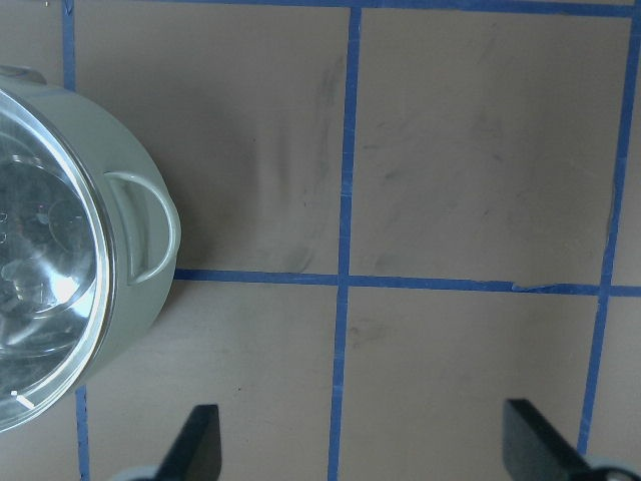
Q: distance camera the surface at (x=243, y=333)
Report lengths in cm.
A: 43.0 cm
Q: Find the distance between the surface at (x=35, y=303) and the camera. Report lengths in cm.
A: 37.3 cm
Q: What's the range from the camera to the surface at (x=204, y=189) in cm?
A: 41.0 cm
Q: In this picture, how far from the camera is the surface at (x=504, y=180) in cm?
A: 40.5 cm
